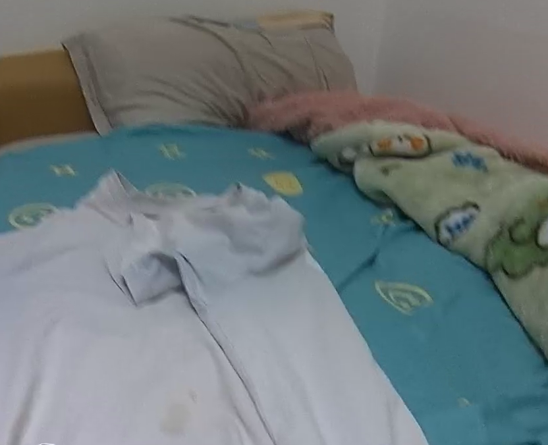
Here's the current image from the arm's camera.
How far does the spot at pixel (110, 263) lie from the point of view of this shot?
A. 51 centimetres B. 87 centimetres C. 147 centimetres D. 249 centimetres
A

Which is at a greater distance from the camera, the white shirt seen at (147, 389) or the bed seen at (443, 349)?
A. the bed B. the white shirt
A

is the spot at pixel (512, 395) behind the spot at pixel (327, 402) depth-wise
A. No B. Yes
B

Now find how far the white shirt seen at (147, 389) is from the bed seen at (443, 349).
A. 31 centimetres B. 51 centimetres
A

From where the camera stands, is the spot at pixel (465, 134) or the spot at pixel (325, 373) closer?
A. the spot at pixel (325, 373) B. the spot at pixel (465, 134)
A

